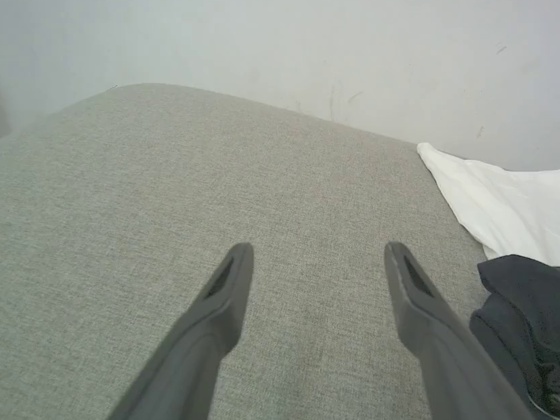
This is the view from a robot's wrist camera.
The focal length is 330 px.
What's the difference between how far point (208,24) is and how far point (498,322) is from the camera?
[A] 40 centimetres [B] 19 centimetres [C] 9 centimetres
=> A
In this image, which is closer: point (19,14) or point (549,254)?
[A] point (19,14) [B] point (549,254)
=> B
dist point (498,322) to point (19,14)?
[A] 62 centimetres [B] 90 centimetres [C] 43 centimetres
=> B
